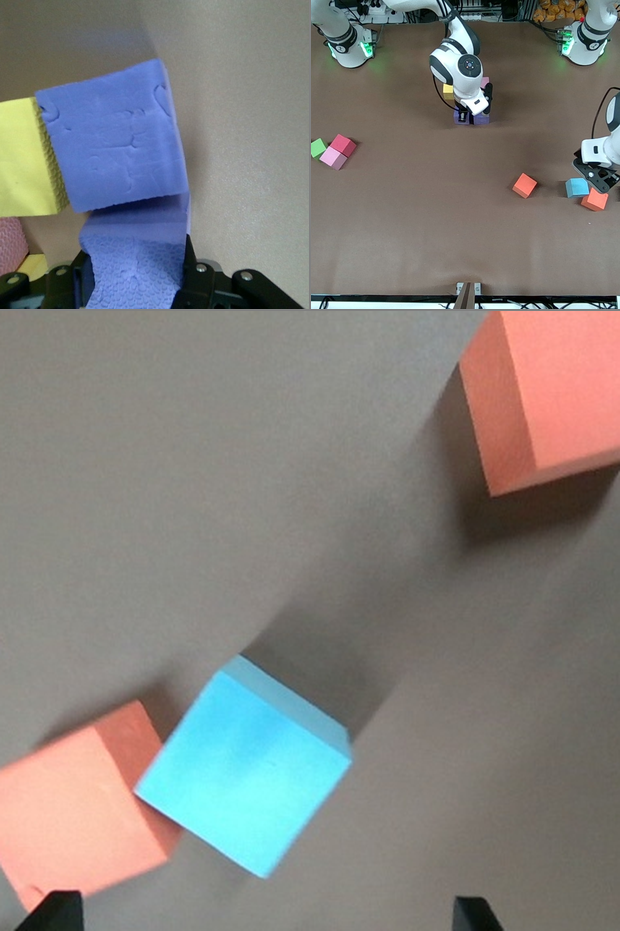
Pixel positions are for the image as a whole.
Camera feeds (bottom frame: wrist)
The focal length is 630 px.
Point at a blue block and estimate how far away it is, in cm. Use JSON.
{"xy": [243, 768], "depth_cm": 24.0}
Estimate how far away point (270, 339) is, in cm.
27.2
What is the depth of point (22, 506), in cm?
28.4
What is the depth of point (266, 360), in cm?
27.3
